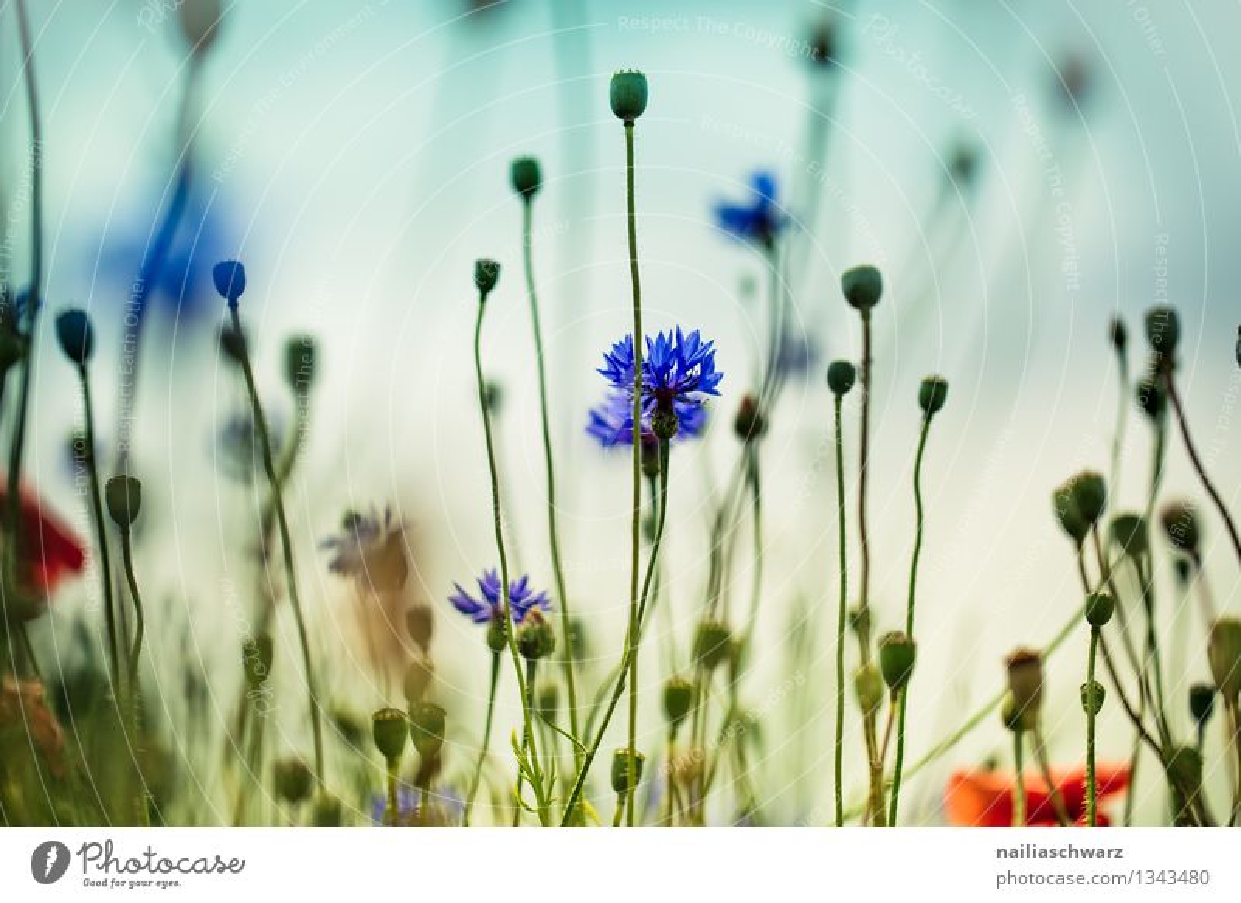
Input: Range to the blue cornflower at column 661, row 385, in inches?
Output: 19.6 inches.
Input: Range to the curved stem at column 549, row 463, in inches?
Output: 20.9 inches.
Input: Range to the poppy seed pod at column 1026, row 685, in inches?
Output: 20.2 inches.
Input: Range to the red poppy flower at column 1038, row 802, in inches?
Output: 21.1 inches.
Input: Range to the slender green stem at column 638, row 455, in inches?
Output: 18.6 inches.
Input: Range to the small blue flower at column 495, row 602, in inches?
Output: 20.3 inches.
